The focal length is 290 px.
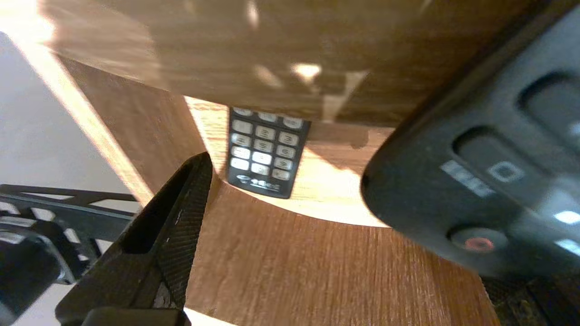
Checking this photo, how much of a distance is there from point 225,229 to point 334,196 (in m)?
0.09

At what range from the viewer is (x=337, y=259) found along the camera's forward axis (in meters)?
0.24

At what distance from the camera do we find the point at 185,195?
88mm

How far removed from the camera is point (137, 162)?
0.16 metres

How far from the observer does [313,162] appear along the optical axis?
0.703 ft

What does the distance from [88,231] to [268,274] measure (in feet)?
0.81

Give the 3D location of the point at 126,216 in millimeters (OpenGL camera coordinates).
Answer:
(-179, -57, -313)

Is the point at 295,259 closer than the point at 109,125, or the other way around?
the point at 109,125

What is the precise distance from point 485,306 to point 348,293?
0.09 metres

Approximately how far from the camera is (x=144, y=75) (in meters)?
0.06

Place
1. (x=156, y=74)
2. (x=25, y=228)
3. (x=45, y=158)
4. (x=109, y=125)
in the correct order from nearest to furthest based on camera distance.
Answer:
(x=156, y=74)
(x=109, y=125)
(x=25, y=228)
(x=45, y=158)

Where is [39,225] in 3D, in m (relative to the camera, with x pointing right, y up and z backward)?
(-0.292, -0.071, -0.333)

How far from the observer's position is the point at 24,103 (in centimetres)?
70.9

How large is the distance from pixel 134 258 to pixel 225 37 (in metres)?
0.06

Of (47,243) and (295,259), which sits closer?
(295,259)

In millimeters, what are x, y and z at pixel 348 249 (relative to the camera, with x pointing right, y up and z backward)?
(48, -72, -247)

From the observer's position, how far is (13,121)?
69.3 centimetres

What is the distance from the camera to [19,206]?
1.106 feet

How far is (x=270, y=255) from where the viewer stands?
0.774ft

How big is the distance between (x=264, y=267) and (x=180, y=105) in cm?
13.5

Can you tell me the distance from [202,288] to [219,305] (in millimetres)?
17

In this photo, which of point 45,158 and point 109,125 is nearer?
point 109,125

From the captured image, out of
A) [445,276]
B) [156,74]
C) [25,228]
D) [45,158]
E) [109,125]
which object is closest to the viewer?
[156,74]
